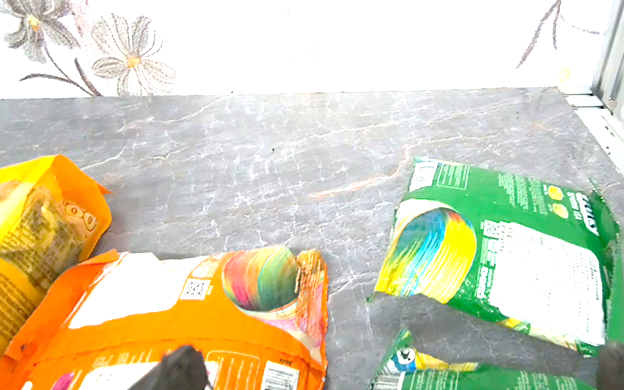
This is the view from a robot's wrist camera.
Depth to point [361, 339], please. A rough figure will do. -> 241 mm.
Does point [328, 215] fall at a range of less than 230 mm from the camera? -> Nope.
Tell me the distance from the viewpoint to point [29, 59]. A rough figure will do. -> 559 mm.
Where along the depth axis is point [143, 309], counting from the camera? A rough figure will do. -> 234 mm.
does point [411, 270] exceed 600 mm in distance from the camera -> Nope.
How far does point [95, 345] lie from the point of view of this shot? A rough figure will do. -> 229 mm.
